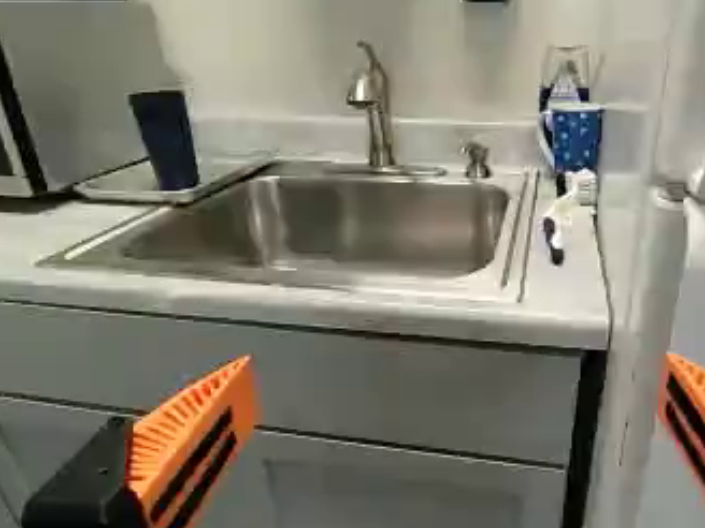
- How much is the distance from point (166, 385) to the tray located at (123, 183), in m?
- About 0.465 m
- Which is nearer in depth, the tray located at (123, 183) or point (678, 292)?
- Point (678, 292)
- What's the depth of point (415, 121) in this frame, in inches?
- About 41.2 in
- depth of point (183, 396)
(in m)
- About 0.162 m
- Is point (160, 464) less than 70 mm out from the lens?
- No
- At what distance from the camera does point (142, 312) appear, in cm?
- About 67.0 cm
